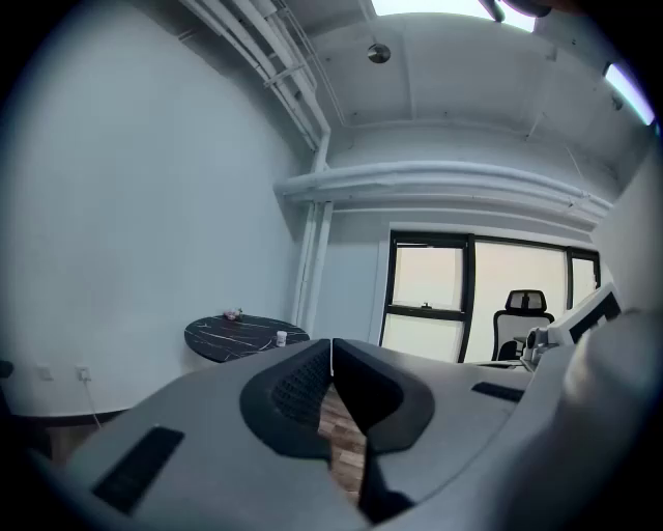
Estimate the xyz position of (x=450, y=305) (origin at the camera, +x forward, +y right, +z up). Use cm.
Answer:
(155.9, 140.7, -49.1)

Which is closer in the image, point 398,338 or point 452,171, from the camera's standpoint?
point 452,171

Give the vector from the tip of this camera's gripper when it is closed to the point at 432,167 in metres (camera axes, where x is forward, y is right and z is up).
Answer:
(0.870, 0.782, 0.804)

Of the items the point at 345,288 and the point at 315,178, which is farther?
the point at 345,288

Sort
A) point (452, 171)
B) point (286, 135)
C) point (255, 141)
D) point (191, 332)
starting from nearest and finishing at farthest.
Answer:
point (191, 332), point (452, 171), point (255, 141), point (286, 135)

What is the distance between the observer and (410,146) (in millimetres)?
1475

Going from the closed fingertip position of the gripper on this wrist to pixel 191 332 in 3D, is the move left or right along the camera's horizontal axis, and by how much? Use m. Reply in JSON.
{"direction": "left", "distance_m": 0.826}

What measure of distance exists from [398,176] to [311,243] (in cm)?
107.6

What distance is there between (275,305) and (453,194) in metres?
2.23

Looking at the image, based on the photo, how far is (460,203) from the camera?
52.56 inches

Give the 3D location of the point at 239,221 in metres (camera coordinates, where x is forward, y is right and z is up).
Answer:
(1.277, -0.823, 0.385)

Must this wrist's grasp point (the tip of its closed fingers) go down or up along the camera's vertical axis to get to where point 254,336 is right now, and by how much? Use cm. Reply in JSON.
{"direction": "down", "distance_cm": 40.8}

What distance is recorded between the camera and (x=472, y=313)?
1359 mm

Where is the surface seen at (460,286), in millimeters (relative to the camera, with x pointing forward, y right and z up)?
(1539, 1534, -271)

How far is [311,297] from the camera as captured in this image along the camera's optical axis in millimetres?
1592

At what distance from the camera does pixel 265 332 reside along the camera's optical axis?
3.285ft

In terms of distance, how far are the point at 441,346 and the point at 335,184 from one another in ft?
7.17

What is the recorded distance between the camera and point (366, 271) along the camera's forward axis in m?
1.66

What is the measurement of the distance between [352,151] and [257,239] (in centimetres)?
157.2

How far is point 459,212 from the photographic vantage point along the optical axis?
1.34 m

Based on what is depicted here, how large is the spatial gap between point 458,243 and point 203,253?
8.342ft

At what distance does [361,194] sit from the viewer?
4.861ft

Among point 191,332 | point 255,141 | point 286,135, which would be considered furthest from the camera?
point 286,135

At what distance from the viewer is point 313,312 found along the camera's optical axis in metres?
1.58

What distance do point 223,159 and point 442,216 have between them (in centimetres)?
214.8

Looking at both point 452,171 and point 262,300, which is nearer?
point 452,171

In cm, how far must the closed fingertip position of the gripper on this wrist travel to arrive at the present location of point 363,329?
164.1
